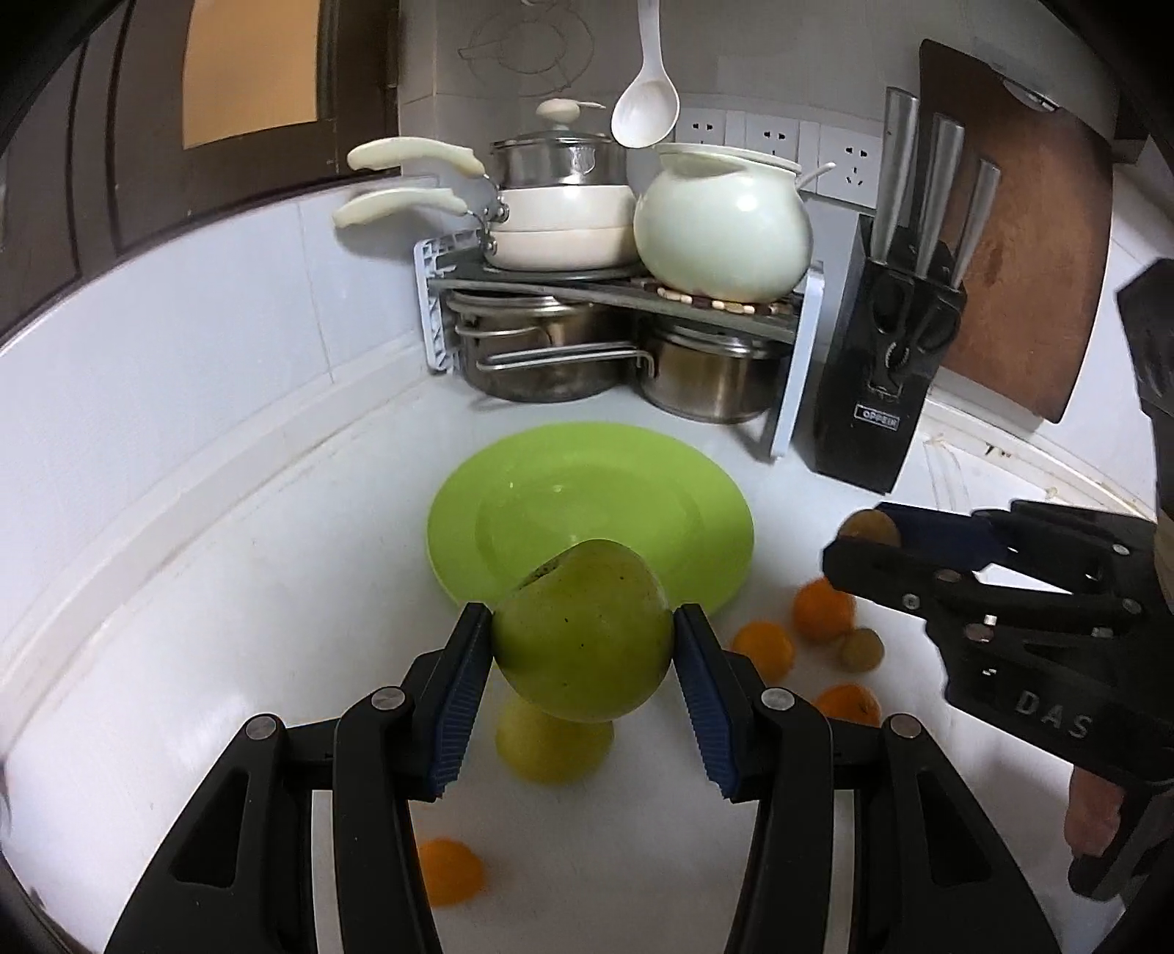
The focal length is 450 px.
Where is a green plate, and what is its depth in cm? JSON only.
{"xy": [548, 488], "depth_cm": 34.9}
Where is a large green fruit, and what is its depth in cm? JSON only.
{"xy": [585, 630], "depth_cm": 9.9}
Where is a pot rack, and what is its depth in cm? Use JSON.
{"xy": [446, 263], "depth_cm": 44.3}
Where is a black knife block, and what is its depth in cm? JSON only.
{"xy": [866, 405], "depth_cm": 32.3}
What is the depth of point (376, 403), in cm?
46.0
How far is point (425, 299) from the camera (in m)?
0.444
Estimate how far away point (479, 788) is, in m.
0.181
